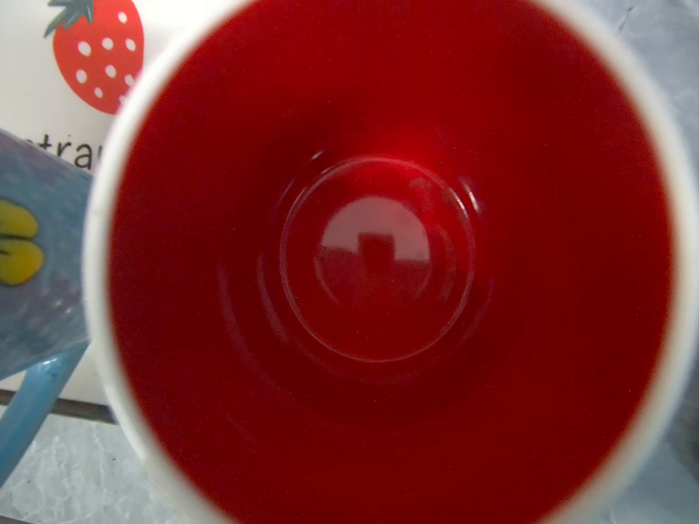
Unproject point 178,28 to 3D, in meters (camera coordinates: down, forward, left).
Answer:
(-0.100, 0.135, 0.078)

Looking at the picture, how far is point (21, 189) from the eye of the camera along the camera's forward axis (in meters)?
0.08

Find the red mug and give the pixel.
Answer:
(388,253)

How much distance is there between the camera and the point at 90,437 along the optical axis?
0.479 ft

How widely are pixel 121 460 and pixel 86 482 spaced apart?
0.067 feet

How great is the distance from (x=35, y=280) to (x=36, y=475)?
13.7 centimetres

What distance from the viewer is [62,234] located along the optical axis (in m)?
0.08

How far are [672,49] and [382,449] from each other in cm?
17.5

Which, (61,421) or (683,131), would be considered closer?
(683,131)

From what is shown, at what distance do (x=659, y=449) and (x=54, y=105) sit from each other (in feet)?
0.98

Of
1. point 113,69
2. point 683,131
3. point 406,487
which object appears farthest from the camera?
point 113,69

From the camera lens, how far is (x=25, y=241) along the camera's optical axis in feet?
0.24

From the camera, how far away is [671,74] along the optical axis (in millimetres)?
110

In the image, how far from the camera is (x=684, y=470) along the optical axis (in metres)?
0.11

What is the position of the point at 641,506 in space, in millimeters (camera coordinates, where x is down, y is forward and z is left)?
(89, 113, -114)

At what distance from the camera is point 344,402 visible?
3.53 inches

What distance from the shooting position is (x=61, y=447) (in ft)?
0.49

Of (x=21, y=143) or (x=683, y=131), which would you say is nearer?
(x=21, y=143)
